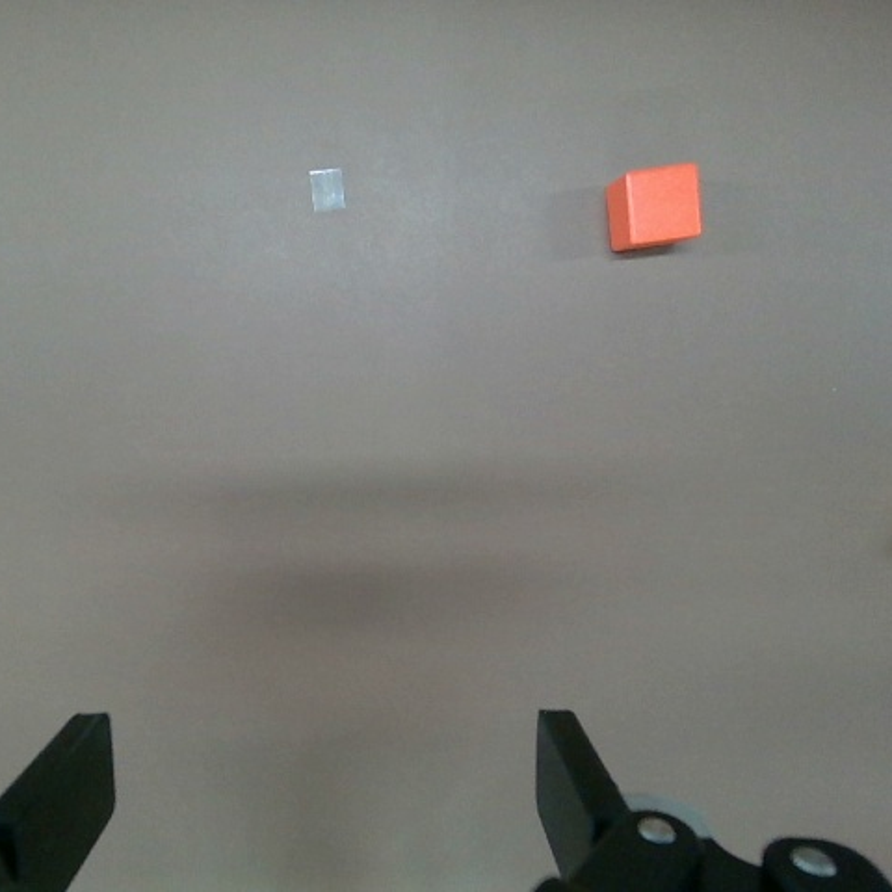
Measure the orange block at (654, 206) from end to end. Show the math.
True span ≈ 6.1 cm
Edge pixels: (608, 214), (699, 200)
Span in the image = √((699 − 608)² + (214 − 200)²) = 92 px
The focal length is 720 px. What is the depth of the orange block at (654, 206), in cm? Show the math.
Distance = focal length × true span / span in the image = 720 × 6.1 / 92 = 47.7 cm
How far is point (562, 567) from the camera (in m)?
0.579
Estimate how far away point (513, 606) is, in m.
0.585
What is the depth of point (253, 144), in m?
0.534
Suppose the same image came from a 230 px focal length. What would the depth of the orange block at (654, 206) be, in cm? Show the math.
Distance = focal length × true span / span in the image = 230 × 6.1 / 92 = 15.2 cm
